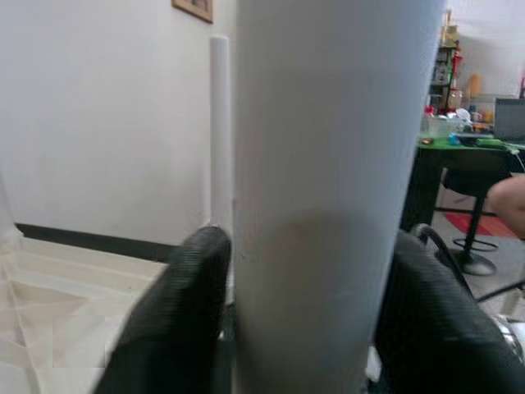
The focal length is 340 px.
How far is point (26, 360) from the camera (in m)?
0.39
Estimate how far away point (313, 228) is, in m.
0.06
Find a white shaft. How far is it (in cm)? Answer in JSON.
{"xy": [334, 75], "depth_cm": 5.6}
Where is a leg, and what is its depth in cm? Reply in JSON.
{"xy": [509, 205], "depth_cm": 118.6}
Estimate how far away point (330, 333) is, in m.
0.07
